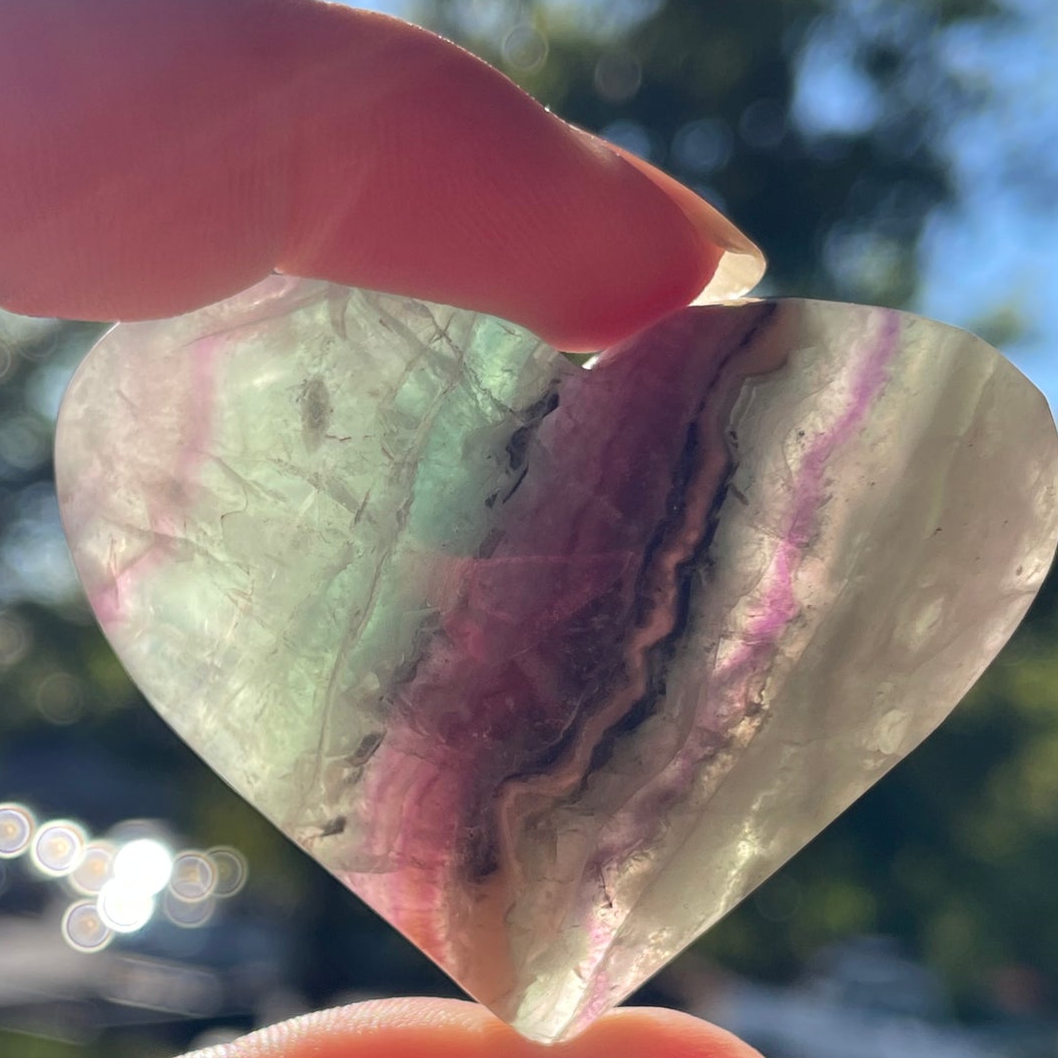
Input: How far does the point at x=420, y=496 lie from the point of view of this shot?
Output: 9.5 centimetres.
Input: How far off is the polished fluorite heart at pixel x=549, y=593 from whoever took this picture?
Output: 9.3 centimetres.
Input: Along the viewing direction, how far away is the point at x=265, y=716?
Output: 9.8 centimetres.
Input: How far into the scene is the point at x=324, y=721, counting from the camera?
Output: 9.7 centimetres.
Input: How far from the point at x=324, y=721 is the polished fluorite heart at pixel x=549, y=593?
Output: 1.4 centimetres.
